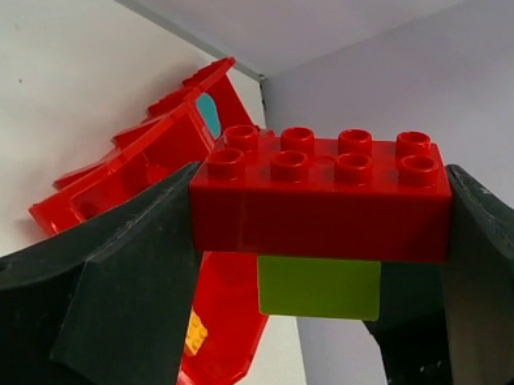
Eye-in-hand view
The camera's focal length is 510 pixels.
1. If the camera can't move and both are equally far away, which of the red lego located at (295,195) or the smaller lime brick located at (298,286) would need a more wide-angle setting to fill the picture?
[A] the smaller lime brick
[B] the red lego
B
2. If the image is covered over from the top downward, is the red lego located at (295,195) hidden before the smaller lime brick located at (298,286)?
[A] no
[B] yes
B
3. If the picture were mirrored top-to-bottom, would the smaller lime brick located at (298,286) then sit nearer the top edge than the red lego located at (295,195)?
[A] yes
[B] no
A
